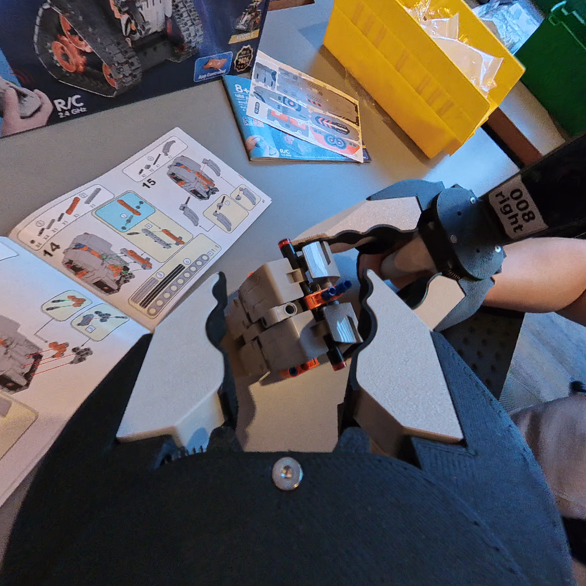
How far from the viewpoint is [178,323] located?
3.73 inches

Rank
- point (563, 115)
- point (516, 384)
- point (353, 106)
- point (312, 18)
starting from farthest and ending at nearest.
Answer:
point (516, 384) > point (563, 115) > point (312, 18) > point (353, 106)

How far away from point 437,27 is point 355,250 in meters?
0.435

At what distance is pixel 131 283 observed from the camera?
0.678 feet

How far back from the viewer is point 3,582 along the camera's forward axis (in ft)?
0.135

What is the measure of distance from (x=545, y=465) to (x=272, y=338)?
0.319m

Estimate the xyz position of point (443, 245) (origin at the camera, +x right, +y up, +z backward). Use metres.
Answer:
(0.108, 0.033, -0.184)

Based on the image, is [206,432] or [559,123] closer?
[206,432]

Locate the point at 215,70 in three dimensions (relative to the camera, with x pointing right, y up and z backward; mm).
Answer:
(-92, 263, -308)

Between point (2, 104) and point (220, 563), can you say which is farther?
point (2, 104)

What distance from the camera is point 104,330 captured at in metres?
0.183

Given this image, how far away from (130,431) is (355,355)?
0.063 meters

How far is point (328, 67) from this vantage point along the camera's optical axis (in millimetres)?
416

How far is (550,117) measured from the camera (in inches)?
26.20

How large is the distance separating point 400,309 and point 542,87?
3.080ft

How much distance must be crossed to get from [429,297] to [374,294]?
8.1 cm

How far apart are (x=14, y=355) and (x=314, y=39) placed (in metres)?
0.568

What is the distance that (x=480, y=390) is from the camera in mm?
69

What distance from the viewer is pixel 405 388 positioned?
7.0 centimetres

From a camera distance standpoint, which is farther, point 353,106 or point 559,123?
point 559,123

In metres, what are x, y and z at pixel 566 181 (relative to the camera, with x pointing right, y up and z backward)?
(0.150, 0.061, -0.141)

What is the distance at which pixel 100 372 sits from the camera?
6.80 inches

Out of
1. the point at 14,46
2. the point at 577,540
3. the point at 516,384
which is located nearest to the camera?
the point at 14,46
